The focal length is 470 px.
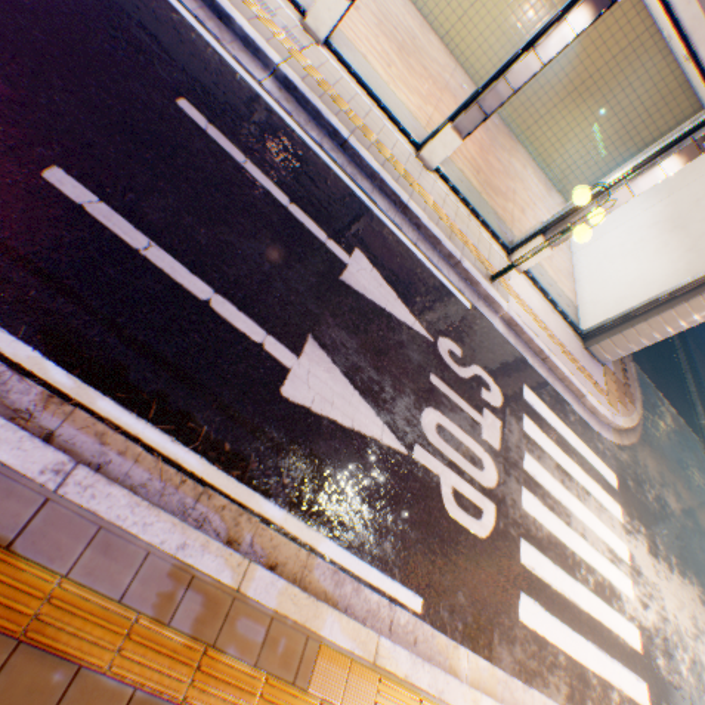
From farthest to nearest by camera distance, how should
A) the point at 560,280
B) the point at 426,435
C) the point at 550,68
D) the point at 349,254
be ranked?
the point at 550,68, the point at 560,280, the point at 349,254, the point at 426,435

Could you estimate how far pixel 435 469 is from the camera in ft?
18.9

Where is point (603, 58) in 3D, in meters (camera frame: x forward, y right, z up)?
(13.18, 7.15, 8.31)

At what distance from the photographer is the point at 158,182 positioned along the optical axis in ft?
16.3

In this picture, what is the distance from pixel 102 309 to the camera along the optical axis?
3.98 metres

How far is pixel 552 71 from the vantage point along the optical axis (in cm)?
1374

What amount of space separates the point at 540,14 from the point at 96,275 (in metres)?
14.4

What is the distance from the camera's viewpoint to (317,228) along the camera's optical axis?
6.37 metres

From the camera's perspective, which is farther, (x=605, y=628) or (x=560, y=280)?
(x=560, y=280)

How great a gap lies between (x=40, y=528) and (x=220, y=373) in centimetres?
186

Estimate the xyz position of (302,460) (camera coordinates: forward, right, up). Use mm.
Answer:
(4549, -466, -1041)

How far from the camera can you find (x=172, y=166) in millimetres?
5184

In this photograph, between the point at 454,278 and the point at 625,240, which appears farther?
the point at 625,240

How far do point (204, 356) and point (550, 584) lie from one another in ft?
17.9

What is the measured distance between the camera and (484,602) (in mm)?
5264

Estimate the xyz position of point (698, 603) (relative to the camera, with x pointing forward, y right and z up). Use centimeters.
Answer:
(929, 728, -528)

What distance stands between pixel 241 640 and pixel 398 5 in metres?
15.0

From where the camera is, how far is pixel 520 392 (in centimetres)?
817

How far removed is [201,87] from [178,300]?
325cm

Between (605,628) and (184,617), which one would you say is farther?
(605,628)

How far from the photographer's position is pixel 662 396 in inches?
577

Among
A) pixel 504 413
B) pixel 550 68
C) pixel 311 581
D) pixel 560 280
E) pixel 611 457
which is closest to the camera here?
pixel 311 581

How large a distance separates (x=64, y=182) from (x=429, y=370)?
4582mm
